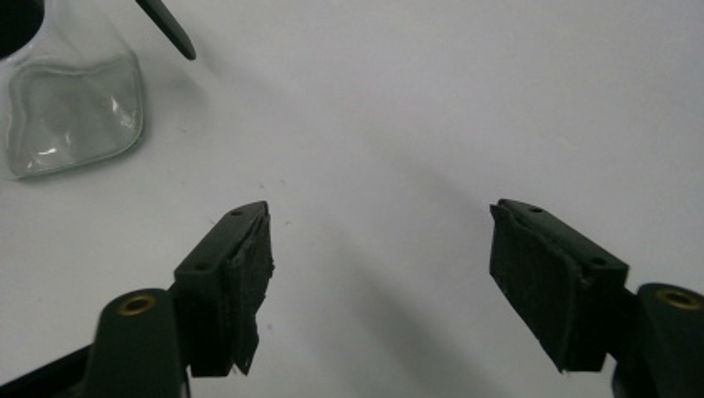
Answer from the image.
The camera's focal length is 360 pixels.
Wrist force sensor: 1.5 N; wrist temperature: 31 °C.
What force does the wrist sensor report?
The wrist sensor reports a force of 1.5 N.
How much farther into the scene does the point at [176, 181] lie than the point at [314, 377]? Roughly is fine.
3 cm
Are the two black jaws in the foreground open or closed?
The jaws are open.
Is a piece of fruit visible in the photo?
No, there is no fruit visible in the photo.
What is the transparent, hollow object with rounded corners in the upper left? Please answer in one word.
Container
